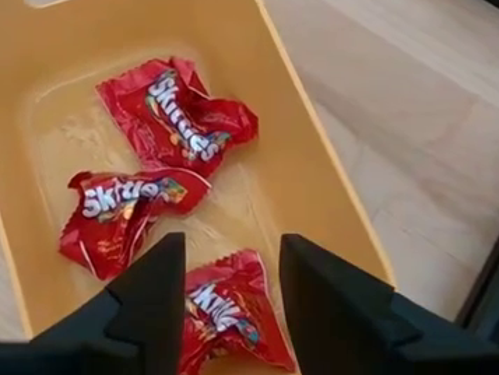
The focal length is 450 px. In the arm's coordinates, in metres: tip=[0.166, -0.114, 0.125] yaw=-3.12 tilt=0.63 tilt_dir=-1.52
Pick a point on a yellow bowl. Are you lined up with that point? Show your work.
Yellow bowl: pixel (92, 41)
Where the gripper would land if it went straight down: (218, 272)
Offset right in the picture ≈ -0.068 m
Offset up in the picture ≈ 0.124 m
Picture right, in the arm's axes = (cos(yaw), sin(yaw)) = (cos(-3.12), sin(-3.12)) = (-1.000, -0.022)
Picture up, in the arm's axes = (-sin(yaw), cos(yaw)) = (0.022, -1.000)
Move = offset right · picture right + offset up · picture up = -0.068 · (-1.000, -0.022) + 0.124 · (0.022, -1.000) = (0.071, -0.123) m
Goal = tip + move = (0.166, -0.114) + (0.071, -0.123) = (0.237, -0.237) m
Distance to move = √(0.071² + (-0.123)²) = 0.142 m
Lined up (within 0.02 m)? 0.142 ≥ 0.02, so no
